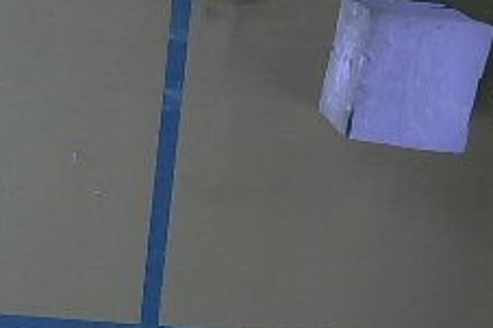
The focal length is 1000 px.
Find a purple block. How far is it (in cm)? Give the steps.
Pixel: (407, 64)
Opposite edges: (331, 57), (476, 89)
Size in pixels = √((476 - 331)² + (89 - 57)²) = 148 px
Actual size ≈ 7.1 cm
Depth = focal length × actual size / size in pixels = 1000 × 7.1 / 148 = 48.0 cm
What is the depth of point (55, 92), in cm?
51.7
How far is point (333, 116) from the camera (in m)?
0.49
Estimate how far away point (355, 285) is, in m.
0.55
